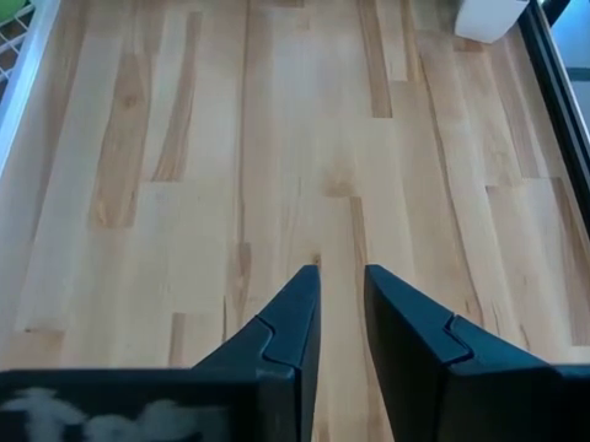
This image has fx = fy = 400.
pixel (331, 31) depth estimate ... 48.6 cm
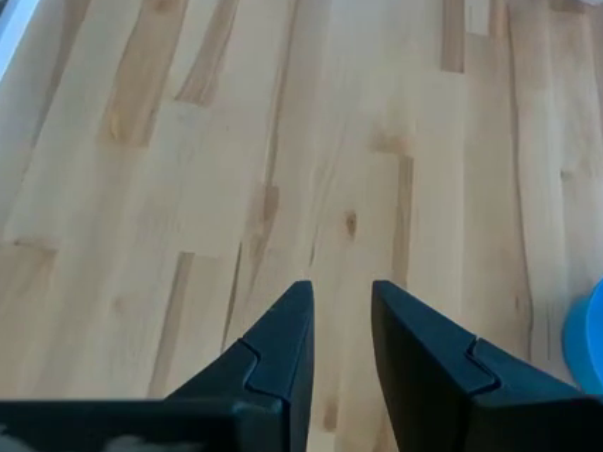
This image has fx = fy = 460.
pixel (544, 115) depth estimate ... 41.8 cm
